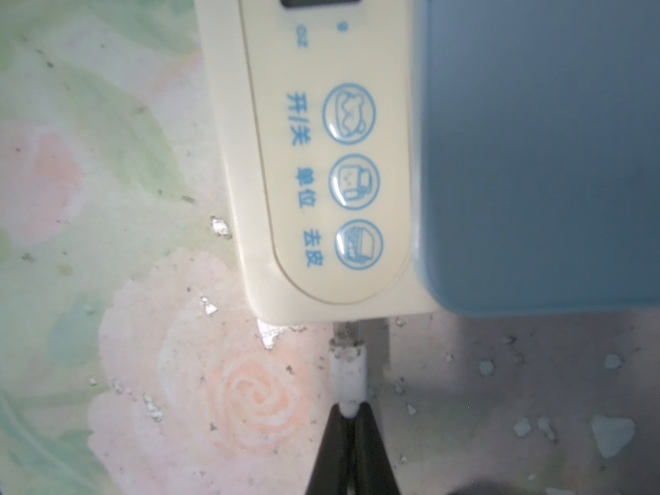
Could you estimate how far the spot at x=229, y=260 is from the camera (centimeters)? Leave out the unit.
9.5
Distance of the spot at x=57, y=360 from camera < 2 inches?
Nope
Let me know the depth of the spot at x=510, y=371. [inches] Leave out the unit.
3.9
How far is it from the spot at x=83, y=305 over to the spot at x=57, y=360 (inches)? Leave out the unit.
0.9
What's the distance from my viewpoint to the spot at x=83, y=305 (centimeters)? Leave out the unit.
10.0
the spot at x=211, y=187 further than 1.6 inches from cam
Yep
